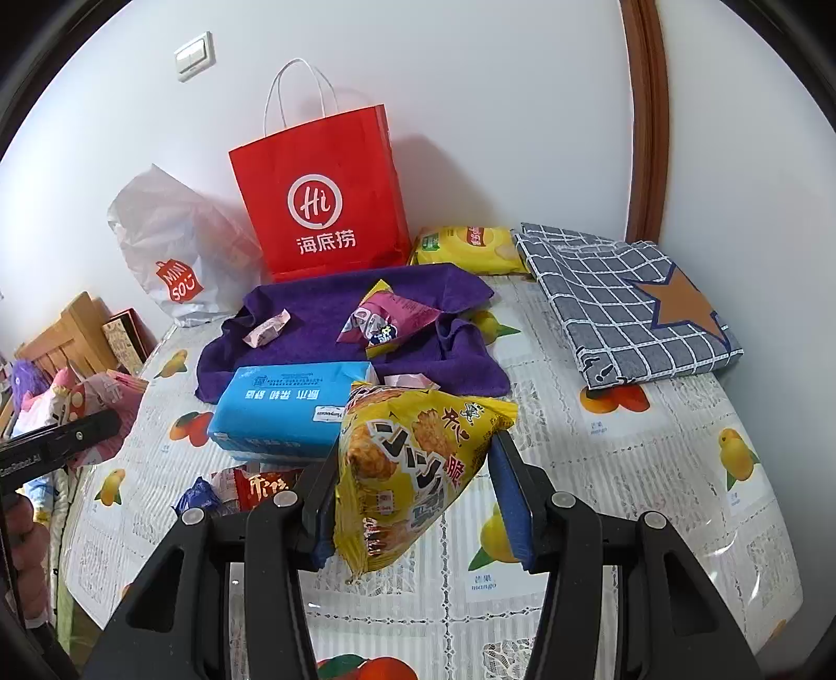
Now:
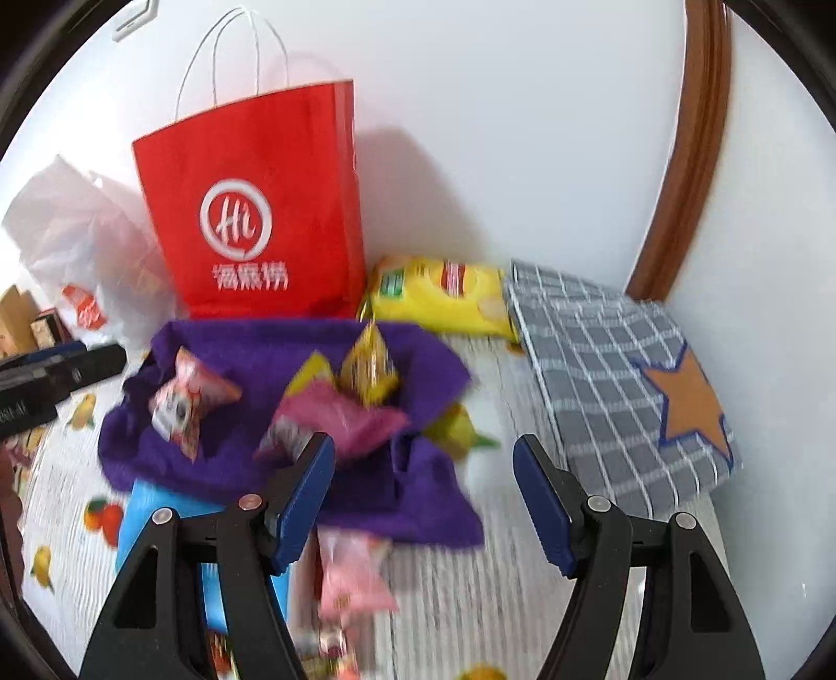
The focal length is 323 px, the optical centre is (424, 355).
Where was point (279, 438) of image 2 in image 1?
[357, 321]
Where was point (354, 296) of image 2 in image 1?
[404, 250]
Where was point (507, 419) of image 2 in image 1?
[524, 318]
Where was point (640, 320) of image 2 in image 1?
[632, 253]
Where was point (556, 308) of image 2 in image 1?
[558, 249]
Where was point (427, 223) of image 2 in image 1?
[452, 202]
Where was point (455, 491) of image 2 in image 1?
[486, 356]
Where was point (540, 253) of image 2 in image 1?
[544, 215]
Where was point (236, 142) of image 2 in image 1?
[314, 147]
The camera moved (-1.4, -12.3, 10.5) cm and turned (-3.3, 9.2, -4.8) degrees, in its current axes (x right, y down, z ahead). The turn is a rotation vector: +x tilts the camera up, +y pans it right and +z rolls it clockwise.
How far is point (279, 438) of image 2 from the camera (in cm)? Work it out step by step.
In image 1: (357, 321)
Lens distortion: too large to triangulate
Estimated depth ≈ 21.4 cm
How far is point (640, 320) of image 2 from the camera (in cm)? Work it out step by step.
In image 1: (632, 253)
Lens distortion: too large to triangulate
Estimated depth ≈ 37.9 cm
